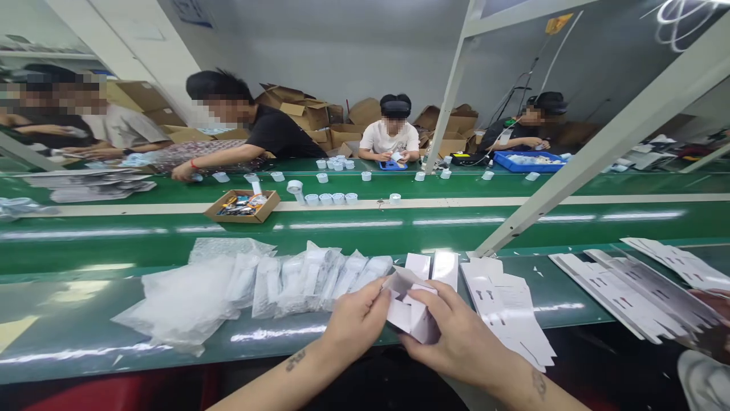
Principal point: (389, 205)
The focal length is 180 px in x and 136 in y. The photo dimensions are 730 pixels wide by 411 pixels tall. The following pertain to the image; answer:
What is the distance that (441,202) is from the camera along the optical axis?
36.06 inches

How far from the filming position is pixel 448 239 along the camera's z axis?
74.1 centimetres

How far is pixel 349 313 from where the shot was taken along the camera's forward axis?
21.2 cm

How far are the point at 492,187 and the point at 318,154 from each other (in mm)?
1299

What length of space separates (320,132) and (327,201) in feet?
8.579

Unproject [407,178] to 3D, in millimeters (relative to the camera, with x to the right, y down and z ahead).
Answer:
(115, -225, 1126)

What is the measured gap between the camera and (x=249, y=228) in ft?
2.470

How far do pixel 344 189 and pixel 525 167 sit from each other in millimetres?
1199

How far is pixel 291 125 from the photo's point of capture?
43.73 inches

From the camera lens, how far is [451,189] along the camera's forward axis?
4.001 feet

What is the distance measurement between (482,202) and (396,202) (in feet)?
1.539

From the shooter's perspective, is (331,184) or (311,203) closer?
(311,203)

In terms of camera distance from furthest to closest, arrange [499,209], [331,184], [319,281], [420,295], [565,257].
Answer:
[331,184], [499,209], [565,257], [319,281], [420,295]

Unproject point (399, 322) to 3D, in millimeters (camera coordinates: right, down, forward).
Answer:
(12, 186, 218)

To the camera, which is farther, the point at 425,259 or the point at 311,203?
the point at 311,203

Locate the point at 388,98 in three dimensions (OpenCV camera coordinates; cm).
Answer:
(-0.5, -82.3, 105.4)

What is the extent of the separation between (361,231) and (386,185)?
0.492 m

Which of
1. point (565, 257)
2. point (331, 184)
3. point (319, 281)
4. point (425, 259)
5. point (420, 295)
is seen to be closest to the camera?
point (420, 295)

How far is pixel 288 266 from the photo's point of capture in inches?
21.14

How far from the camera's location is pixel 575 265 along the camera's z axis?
65.6 cm

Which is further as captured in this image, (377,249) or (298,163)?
(298,163)

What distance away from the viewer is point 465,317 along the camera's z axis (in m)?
0.215

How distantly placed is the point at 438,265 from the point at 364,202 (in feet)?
1.637
